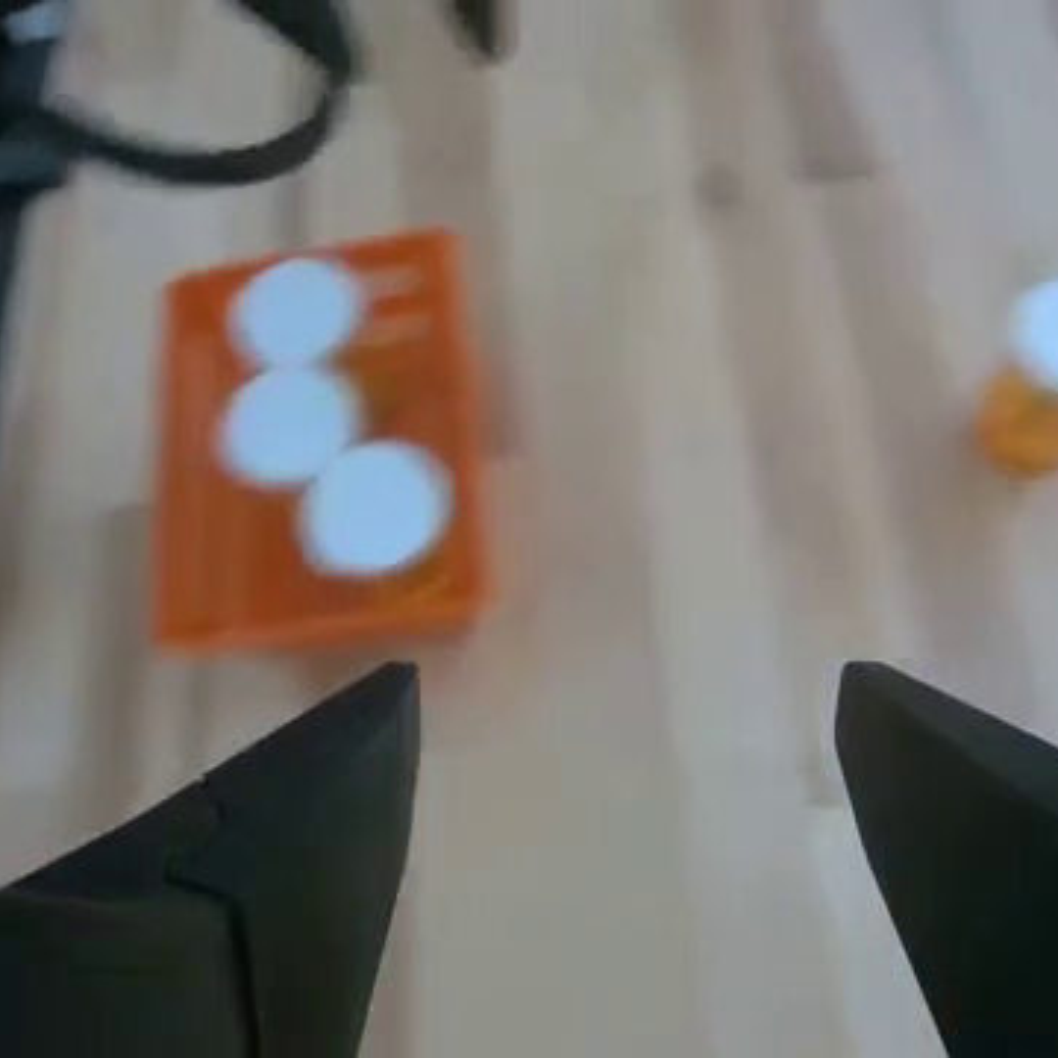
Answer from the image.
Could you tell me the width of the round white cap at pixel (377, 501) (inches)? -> 1.9
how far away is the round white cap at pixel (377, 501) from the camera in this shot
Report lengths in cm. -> 30.3
